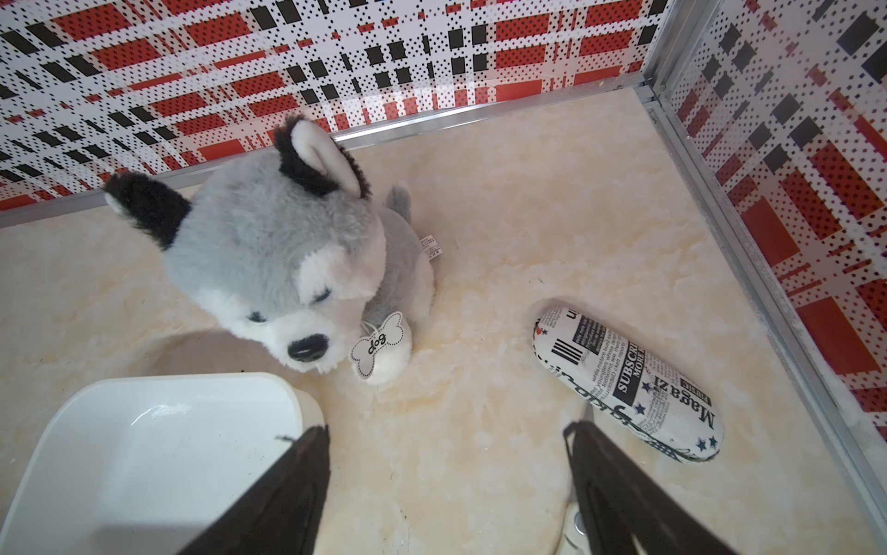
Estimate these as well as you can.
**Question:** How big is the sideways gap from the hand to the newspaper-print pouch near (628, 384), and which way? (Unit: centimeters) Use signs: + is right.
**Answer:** 14.9

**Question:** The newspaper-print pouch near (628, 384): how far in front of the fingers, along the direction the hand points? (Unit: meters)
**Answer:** 0.131

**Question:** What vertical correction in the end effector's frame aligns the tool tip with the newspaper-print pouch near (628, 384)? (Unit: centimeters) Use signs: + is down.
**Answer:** 10.4

